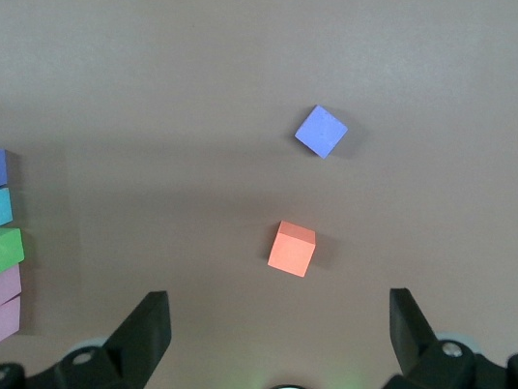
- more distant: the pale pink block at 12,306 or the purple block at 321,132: pale pink block
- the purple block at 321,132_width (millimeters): 59
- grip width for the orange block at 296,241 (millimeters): 62
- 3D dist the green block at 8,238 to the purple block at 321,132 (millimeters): 569
